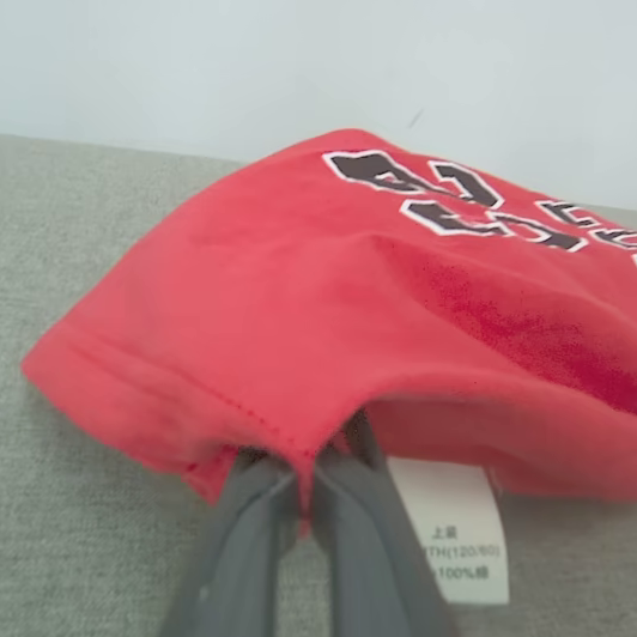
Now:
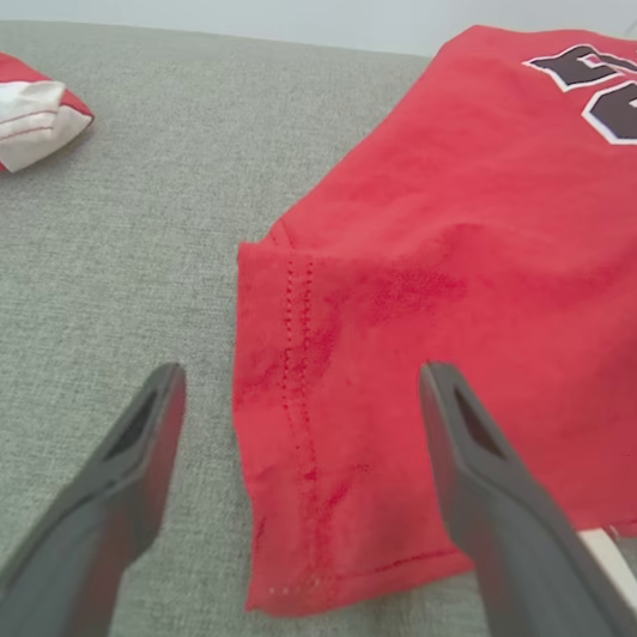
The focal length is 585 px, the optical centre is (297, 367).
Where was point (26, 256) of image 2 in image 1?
out of view
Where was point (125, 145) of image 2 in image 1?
out of view
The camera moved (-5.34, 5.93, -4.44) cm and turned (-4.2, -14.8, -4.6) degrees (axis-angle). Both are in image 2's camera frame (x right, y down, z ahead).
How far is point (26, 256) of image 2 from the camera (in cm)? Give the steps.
Same point in image 1: out of view, so can't triangulate
Estimated depth ≈ 19.3 cm
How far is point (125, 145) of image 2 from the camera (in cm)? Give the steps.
Same point in image 1: out of view, so can't triangulate
Estimated depth ≈ 24.4 cm
